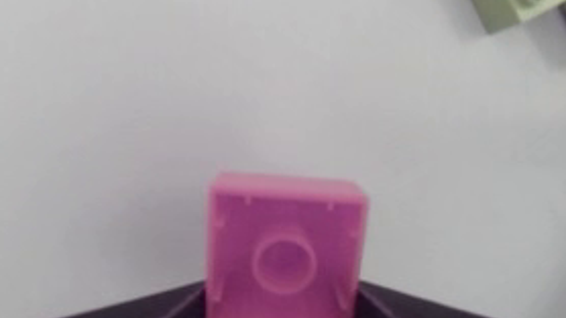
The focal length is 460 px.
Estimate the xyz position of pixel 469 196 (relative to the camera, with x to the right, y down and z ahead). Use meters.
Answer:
(0.059, 0.012, 0.138)

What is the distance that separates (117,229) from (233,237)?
5.0 centimetres

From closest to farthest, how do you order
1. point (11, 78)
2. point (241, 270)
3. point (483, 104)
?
point (241, 270) → point (11, 78) → point (483, 104)

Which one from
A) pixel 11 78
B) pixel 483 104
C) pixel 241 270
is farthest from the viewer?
pixel 483 104

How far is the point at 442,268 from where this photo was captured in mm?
138

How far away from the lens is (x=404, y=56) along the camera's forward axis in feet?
0.438

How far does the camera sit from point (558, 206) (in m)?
0.144

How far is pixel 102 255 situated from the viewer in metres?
0.124

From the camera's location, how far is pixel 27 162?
0.119m

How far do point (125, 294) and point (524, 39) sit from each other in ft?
0.500

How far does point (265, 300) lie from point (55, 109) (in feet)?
0.263

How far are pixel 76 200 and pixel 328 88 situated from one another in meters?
0.079

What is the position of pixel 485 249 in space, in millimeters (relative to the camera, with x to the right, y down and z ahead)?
(67, 30, 140)

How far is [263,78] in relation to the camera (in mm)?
128

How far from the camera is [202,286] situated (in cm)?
9.3

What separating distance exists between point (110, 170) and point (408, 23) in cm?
9.8

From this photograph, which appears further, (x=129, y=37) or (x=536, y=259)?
(x=536, y=259)

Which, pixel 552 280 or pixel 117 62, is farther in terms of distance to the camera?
pixel 552 280

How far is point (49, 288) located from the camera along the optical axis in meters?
0.122

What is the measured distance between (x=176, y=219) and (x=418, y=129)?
0.249 ft

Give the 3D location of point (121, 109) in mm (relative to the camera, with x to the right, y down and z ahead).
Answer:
(-45, -14, 123)

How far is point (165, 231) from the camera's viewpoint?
126 mm

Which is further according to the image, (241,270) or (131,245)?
(131,245)
